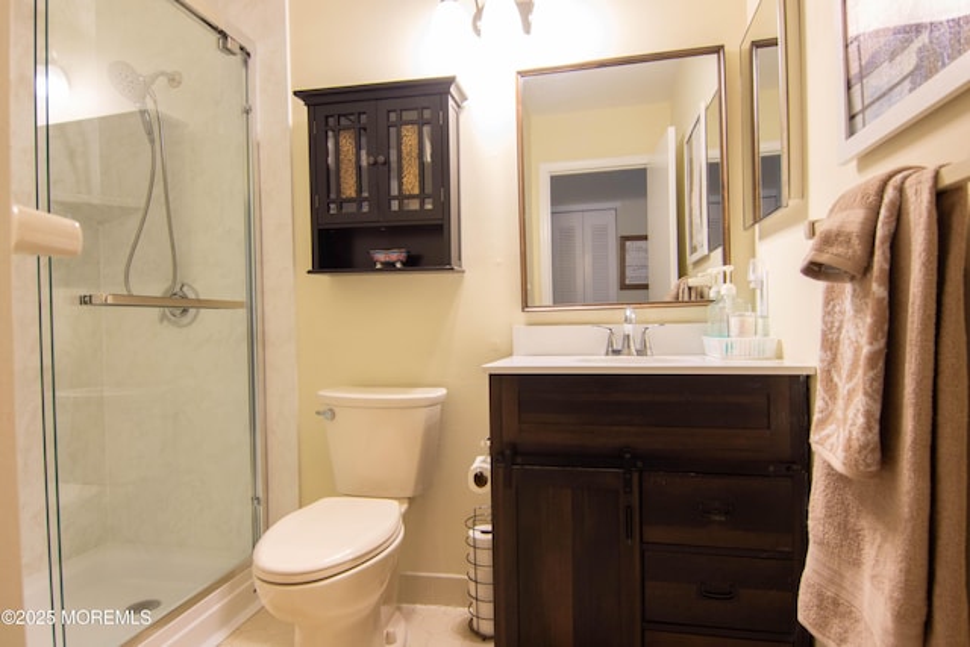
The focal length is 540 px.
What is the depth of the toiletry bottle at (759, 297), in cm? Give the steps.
Endpoints: (757, 258), (760, 337)
True size ≈ 23.3 cm
Apparent size = √((760 - 757)² + (337 - 258)²) = 79 px
Distance = focal length · true size / apparent size = 540 · 23.3 / 79 = 159.3 cm
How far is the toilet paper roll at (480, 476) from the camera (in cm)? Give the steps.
Endpoints: (479, 455), (479, 493)
True size ≈ 11.4 cm
Apparent size = 493 - 455 = 38 px
Distance = focal length · true size / apparent size = 540 · 11.4 / 38 = 162.0 cm
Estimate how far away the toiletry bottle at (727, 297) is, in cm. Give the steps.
Endpoints: (731, 265), (731, 338)
True size ≈ 22.1 cm
Apparent size = 338 - 265 = 73 px
Distance = focal length · true size / apparent size = 540 · 22.1 / 73 = 163.5 cm
